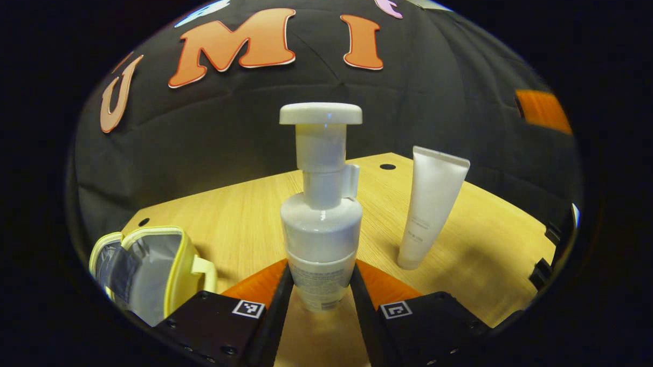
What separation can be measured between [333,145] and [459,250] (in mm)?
296

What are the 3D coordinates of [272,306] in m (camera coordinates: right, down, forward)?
(-0.029, 0.075, 0.067)

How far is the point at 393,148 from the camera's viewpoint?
0.716m

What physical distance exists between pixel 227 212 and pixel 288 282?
0.355 m

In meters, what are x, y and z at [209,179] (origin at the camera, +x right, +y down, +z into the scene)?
(-0.394, -0.021, 0.486)

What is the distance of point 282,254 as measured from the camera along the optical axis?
0.847 ft

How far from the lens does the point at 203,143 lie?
0.415 m

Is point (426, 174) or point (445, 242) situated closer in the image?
point (426, 174)

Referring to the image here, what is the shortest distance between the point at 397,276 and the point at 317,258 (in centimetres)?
17.8

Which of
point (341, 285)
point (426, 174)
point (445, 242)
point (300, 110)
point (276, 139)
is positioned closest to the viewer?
point (300, 110)

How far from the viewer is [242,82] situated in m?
0.365

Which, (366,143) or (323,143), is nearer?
(323,143)

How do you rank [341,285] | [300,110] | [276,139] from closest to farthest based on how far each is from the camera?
[300,110] < [341,285] < [276,139]

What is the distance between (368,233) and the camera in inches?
11.18

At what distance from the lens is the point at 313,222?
8.5 cm

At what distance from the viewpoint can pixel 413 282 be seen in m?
0.177

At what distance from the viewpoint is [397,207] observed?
344 millimetres

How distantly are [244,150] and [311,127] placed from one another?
49.2cm

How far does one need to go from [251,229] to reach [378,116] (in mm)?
607

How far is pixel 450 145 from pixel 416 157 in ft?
3.039

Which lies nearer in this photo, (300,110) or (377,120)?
(300,110)

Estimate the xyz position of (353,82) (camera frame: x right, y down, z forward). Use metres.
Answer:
(0.094, -0.393, 0.493)

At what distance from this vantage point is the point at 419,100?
61.9 centimetres
